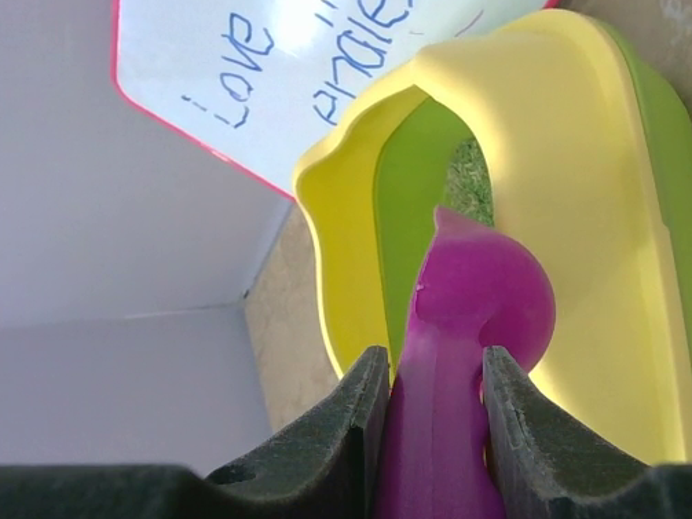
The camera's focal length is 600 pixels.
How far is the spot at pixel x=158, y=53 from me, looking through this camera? 55.5 centimeters.
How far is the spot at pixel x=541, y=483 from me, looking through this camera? 6.1 centimeters.
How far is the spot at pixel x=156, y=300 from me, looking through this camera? 115.2 centimeters.
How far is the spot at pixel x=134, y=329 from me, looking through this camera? 116.8 centimeters.
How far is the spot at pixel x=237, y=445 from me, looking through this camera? 111.6 centimeters.
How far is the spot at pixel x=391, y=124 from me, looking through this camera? 43.9 centimeters.
